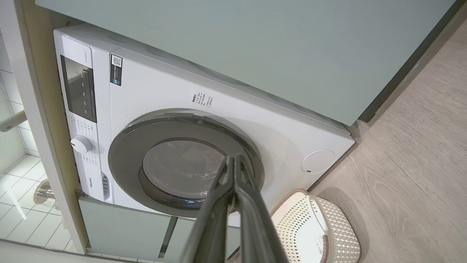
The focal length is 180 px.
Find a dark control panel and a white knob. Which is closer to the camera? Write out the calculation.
Dark control panel: at (78, 89), depth ≈ 44.1 cm
White knob: at (81, 144), depth ≈ 51.9 cm
Comparison: 44.1 < 51.9
Closer to the camera: dark control panel
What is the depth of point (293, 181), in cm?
64.2
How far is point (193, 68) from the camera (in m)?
0.43
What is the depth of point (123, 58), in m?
0.39
